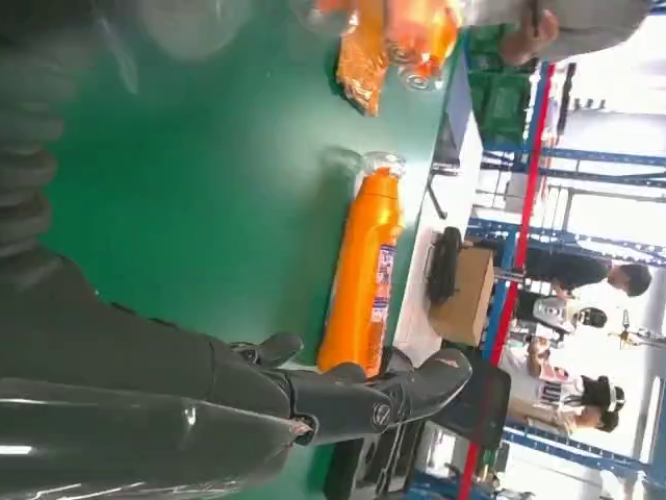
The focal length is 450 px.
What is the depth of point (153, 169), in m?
0.294
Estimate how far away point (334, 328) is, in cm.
54.9
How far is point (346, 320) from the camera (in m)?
0.541
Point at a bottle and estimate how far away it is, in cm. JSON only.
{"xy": [363, 281], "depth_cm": 54.4}
